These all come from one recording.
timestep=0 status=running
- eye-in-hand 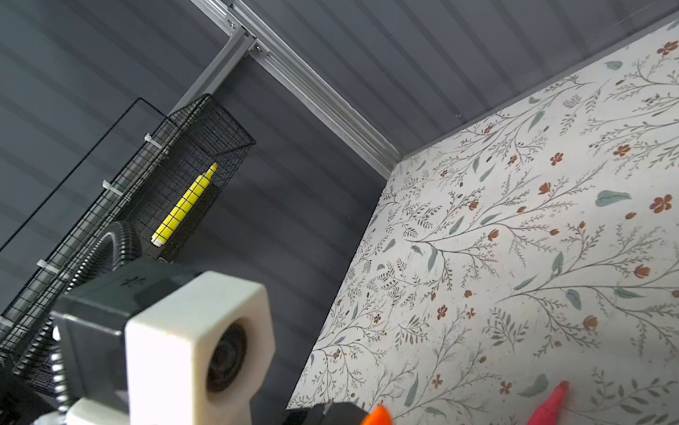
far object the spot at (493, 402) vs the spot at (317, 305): spot at (317, 305)
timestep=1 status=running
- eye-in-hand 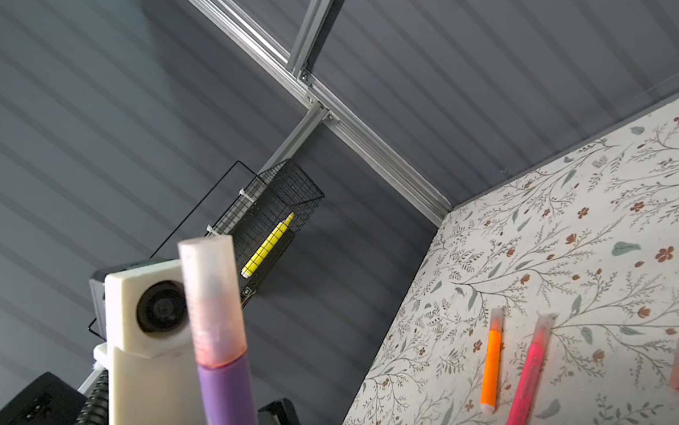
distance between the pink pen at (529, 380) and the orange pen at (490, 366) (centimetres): 6.1
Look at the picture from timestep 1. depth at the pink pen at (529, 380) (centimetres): 36.2
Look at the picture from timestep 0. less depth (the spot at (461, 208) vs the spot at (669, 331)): spot at (669, 331)
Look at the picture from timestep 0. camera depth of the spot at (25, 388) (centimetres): 15.7
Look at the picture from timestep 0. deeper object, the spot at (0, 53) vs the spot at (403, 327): spot at (0, 53)
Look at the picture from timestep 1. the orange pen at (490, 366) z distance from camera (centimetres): 42.1
